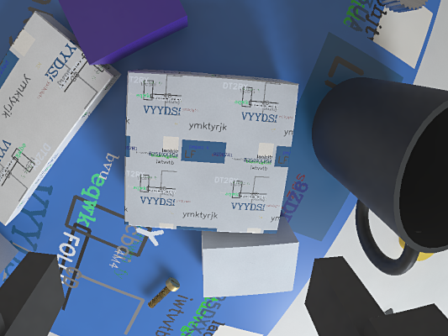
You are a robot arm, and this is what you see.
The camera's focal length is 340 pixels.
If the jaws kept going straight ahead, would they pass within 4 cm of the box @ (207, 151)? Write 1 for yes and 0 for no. 1
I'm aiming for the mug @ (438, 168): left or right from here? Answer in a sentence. Measured against the claw, the mug @ (438, 168) lies right.
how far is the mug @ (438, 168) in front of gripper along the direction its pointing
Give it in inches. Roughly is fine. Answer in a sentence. The fingertips would draw level with the mug @ (438, 168) after a forward move of 3 in.
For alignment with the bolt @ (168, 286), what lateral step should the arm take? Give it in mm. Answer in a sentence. The TCP must translate sideways to align with the bolt @ (168, 286), by 14 mm to the left.
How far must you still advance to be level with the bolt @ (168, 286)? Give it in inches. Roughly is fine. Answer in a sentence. For the fingertips to be even with the bolt @ (168, 286), the arm must advance 5 in.
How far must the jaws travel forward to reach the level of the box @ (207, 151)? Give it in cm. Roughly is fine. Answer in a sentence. Along where the gripper points, the separation between its tips and the box @ (207, 151) is 10 cm.
